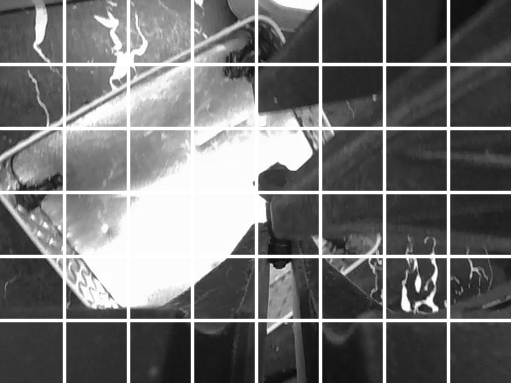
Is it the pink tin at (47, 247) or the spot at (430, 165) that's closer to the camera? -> The spot at (430, 165)
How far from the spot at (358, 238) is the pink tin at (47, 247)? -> About 0.199 meters
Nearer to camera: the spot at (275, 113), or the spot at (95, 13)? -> The spot at (95, 13)
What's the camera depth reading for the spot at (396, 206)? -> About 0.100 meters
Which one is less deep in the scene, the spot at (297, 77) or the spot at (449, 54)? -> The spot at (449, 54)
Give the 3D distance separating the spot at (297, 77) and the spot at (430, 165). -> About 0.068 meters
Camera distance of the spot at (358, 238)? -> About 0.308 meters
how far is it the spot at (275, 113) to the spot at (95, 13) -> About 0.127 meters
